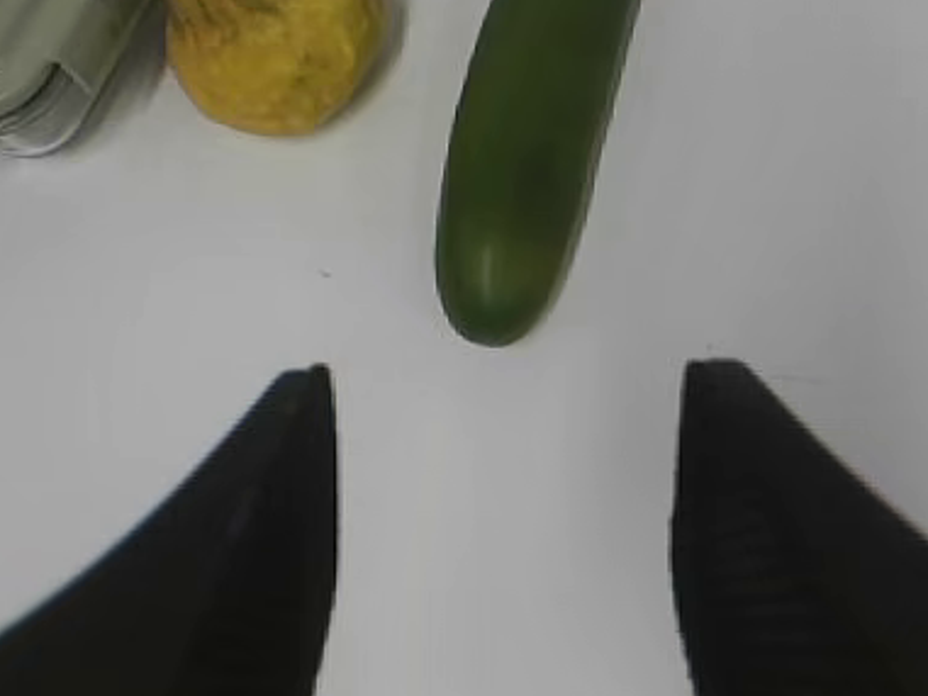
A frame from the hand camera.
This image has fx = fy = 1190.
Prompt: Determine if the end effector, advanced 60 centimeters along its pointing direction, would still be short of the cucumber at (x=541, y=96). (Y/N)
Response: N

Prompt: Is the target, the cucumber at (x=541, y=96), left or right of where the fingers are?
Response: right

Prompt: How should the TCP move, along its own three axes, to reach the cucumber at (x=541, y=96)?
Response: right: 1.6 centimeters, then down: 5.0 centimeters, then forward: 24.7 centimeters

